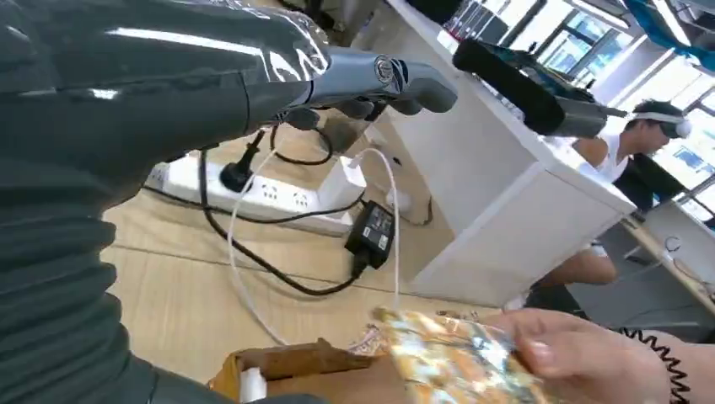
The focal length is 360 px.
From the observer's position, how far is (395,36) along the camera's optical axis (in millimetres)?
1016

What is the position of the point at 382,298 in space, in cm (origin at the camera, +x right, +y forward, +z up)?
(2.5, 48.1, -12.6)

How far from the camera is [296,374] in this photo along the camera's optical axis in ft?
0.91

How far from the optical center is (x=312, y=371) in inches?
10.91

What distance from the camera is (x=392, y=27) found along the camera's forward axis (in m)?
1.03

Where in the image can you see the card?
(455, 364)

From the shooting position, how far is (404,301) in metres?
0.50

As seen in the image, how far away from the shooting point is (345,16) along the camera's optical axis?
1.34 meters

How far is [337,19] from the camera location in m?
1.36

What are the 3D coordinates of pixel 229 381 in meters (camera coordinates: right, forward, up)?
(-0.089, 0.238, -0.118)

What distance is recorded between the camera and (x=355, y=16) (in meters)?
1.29

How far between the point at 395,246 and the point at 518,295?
0.22 metres
